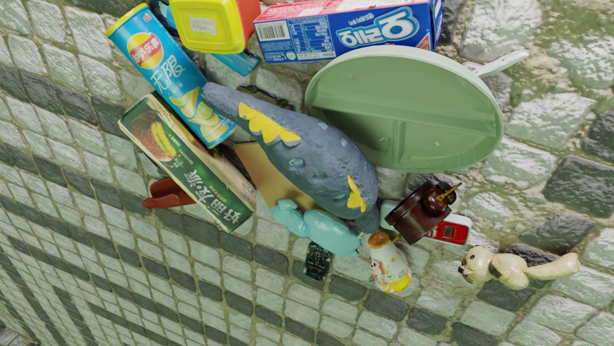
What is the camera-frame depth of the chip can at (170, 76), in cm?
64.0
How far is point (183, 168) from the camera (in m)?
0.67
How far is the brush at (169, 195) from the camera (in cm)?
83.2
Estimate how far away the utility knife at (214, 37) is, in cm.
60.6
